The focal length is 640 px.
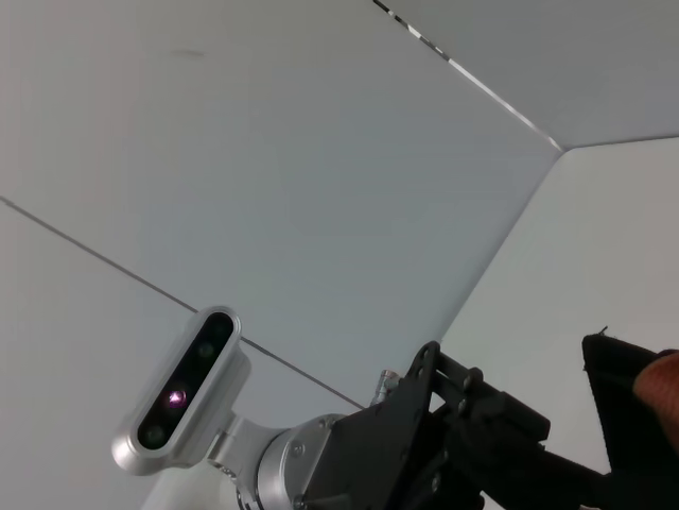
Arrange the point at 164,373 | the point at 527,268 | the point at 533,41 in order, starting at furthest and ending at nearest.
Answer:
the point at 527,268, the point at 533,41, the point at 164,373

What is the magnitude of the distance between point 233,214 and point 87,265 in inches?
6.41

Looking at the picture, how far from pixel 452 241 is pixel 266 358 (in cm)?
26.7

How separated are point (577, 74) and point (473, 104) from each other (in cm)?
16.9

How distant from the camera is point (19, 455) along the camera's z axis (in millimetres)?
692

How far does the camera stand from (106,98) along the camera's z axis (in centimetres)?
67.6

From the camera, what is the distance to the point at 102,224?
2.259 ft

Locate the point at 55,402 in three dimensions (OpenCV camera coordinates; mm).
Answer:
(-312, 156, 696)

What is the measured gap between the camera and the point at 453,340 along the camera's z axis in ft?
2.53

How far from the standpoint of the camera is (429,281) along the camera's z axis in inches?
31.21

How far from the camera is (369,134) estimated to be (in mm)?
752

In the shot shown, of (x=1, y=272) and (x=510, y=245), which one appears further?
(x=510, y=245)

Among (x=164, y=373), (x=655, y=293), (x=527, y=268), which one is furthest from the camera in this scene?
(x=527, y=268)

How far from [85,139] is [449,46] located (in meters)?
0.41

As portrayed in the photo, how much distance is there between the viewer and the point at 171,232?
2.321 ft

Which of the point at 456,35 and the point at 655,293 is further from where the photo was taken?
the point at 456,35

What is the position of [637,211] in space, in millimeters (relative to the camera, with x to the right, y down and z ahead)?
(273, -42, 609)

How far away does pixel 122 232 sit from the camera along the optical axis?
0.69 m

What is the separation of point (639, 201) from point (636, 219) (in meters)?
0.02

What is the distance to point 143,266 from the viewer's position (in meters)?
0.70

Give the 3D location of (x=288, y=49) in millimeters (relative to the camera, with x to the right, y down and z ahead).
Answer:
(-65, -230, 716)

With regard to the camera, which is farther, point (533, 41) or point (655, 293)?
point (533, 41)

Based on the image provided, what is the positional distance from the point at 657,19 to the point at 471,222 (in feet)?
1.15
